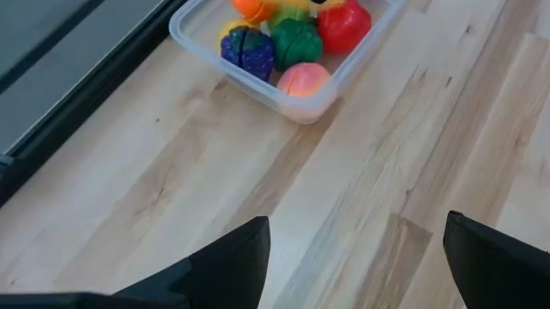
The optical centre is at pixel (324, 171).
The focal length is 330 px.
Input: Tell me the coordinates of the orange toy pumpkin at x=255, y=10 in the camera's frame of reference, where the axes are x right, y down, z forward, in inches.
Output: -2.6, -6.1, 12.2
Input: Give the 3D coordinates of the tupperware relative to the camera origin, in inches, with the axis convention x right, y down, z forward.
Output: -4.8, -5.8, 12.3
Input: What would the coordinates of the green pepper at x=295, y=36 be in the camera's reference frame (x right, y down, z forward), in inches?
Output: -1.0, -4.9, 11.8
